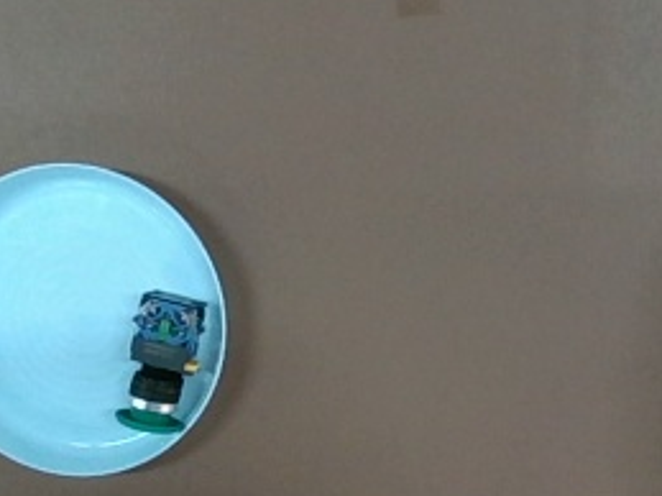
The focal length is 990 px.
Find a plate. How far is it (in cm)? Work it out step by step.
Position in the image: (44, 262)
Edge pixels: (74, 164), (74, 474)
Span in pixels = 474 - 164 = 310 px
True span: about 18.4 cm
Distance from the camera = focal length * true span / span in pixels = 990 * 18.4 / 310 = 58.8 cm
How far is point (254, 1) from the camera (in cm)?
55.9
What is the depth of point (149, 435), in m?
0.594
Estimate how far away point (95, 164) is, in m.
0.581
